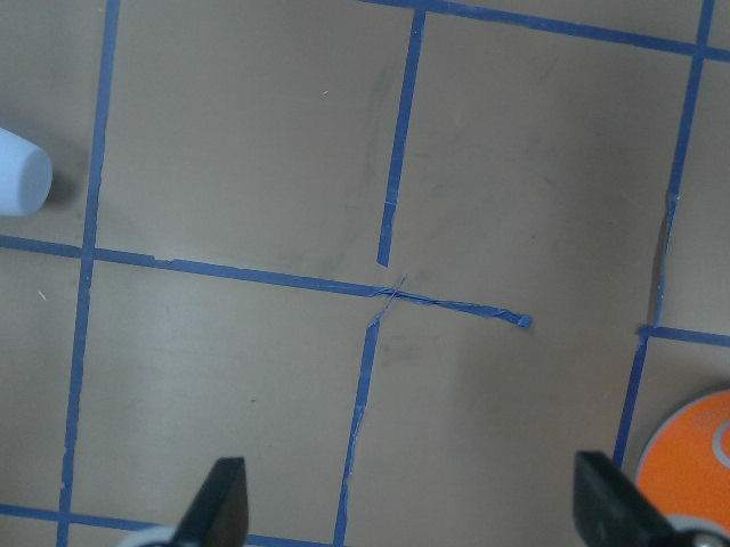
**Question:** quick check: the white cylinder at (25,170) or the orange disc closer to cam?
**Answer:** white cylinder

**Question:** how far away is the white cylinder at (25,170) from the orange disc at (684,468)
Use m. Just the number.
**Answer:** 0.587

